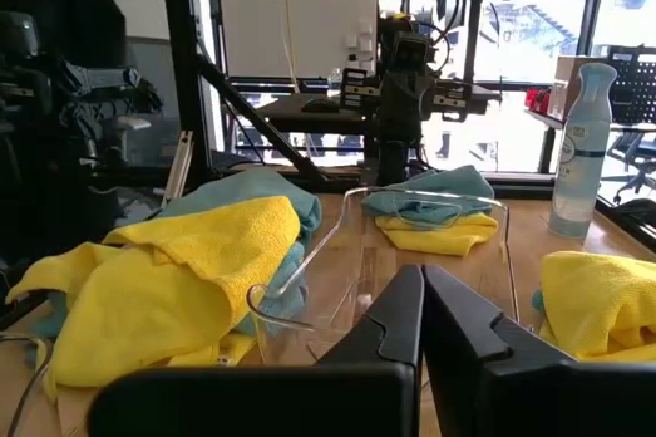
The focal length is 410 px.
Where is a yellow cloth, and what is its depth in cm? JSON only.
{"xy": [636, 310], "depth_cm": 30.1}
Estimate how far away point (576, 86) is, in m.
2.447
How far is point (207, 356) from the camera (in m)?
0.306
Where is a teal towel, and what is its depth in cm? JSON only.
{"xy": [460, 181], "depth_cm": 62.0}
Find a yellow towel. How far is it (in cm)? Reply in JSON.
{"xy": [449, 240], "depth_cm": 53.7}
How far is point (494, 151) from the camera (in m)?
3.628
